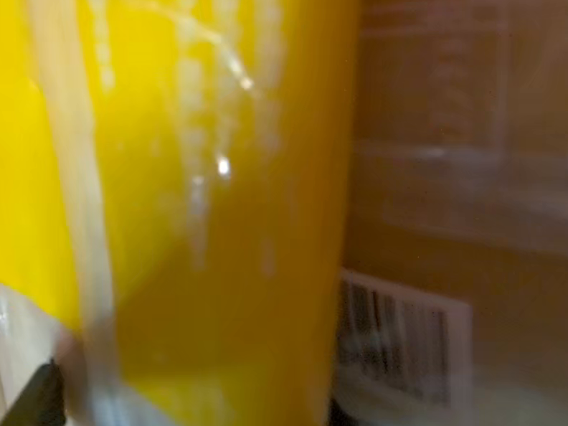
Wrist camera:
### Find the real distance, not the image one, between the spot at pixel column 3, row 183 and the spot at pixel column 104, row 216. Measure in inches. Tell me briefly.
Straight line: 1 inch.

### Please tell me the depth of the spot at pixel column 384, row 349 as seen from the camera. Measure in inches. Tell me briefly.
Approximately 3 inches.

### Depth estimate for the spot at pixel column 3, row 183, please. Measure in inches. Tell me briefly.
3 inches from the camera.

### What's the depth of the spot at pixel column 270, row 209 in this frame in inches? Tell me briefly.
I'd say 2 inches.

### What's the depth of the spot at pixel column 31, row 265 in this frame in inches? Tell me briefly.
The spot at pixel column 31, row 265 sits about 3 inches away.

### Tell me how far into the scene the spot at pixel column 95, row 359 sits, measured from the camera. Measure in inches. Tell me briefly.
About 3 inches from the camera.

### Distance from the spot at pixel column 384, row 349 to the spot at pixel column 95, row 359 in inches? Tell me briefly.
It's about 2 inches.

